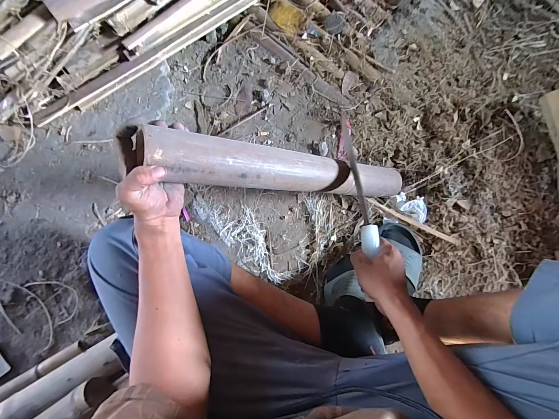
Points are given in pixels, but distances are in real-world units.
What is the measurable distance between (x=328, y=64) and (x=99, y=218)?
75.4 centimetres

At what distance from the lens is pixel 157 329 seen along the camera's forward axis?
1.195 ft

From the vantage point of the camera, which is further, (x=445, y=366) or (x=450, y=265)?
(x=450, y=265)

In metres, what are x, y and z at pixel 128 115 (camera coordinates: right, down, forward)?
(-0.393, -0.245, 0.718)

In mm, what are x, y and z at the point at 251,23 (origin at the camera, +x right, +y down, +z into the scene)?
(-82, -555, 824)

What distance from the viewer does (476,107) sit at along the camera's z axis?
2.555 ft

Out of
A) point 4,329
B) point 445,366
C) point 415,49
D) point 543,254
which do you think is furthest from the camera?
point 415,49

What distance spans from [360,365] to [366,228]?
217 mm

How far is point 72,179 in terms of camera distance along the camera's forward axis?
0.671 metres

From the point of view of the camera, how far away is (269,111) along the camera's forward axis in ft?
2.599

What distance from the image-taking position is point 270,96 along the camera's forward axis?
79.8cm

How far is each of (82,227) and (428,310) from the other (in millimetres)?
775

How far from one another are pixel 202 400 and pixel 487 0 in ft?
4.303

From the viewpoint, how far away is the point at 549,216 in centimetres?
72.1

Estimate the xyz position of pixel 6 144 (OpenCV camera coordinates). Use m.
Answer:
(-0.661, -0.158, 0.669)

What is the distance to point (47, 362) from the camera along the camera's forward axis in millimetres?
597

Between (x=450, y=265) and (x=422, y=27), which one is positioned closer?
(x=450, y=265)

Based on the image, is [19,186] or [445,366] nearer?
[445,366]

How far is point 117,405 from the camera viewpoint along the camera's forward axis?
1.049 feet

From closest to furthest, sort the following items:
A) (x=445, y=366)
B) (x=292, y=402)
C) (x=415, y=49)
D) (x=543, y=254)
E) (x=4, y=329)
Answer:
(x=445, y=366) → (x=292, y=402) → (x=4, y=329) → (x=543, y=254) → (x=415, y=49)

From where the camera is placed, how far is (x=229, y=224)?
0.690 metres

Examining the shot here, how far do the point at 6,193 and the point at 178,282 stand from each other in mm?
588

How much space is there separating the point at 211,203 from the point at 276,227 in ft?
0.580
